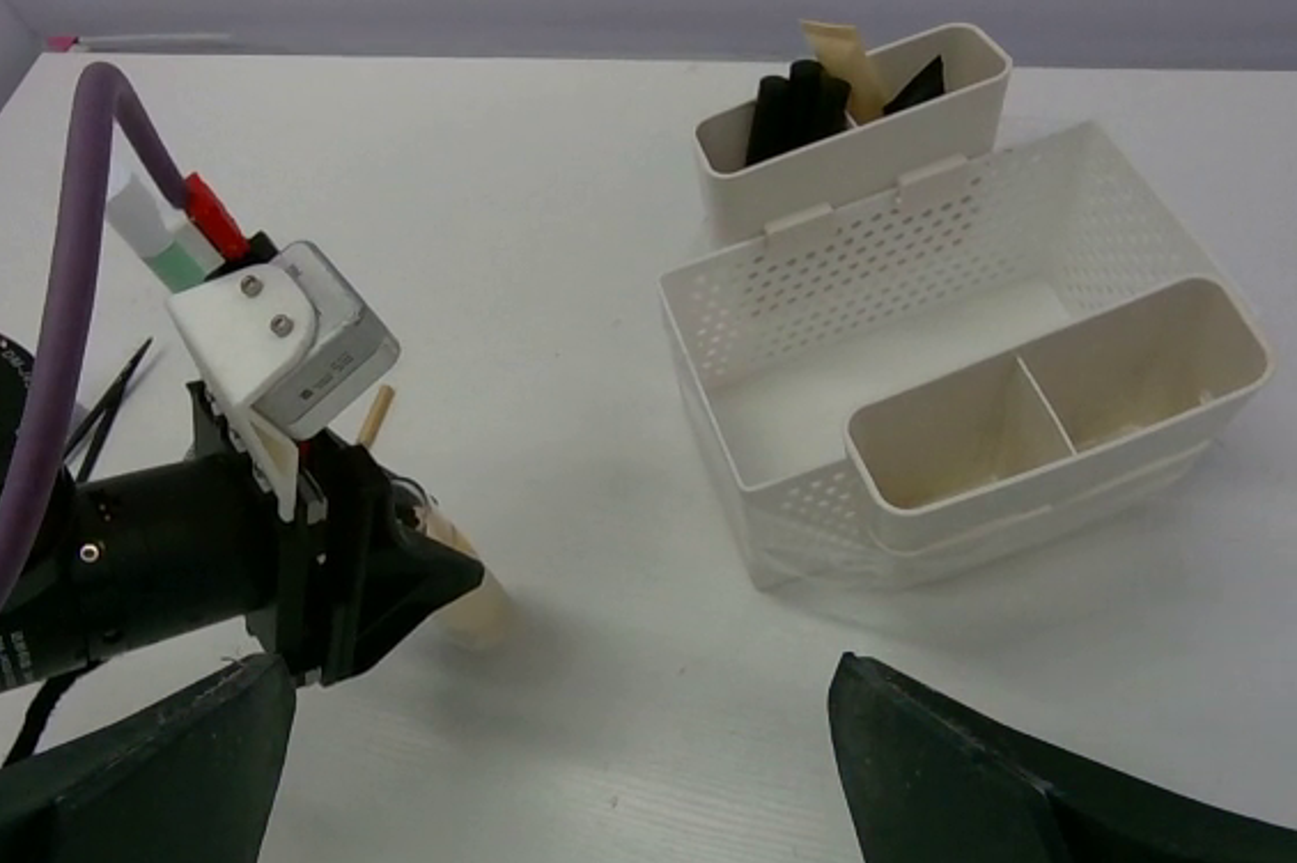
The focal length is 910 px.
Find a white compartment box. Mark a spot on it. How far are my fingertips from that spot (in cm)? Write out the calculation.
Where the fingertips would meet: pixel (554, 674), depth ≈ 14.9 cm
White compartment box: pixel (809, 331), depth ≈ 45.6 cm
Forward = object depth - fingertip depth = 45.6 - 14.9 = 30.7 cm
Right of the fingertips ≈ 12.9 cm
Down from the fingertips ≈ -13.0 cm
Distance = √(forward² + right² + down²) = √(30.7² + 12.9² + (-13.0)²) = 35.7 cm
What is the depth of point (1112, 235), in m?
0.39
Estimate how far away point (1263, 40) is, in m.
0.50
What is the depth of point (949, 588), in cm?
40.7
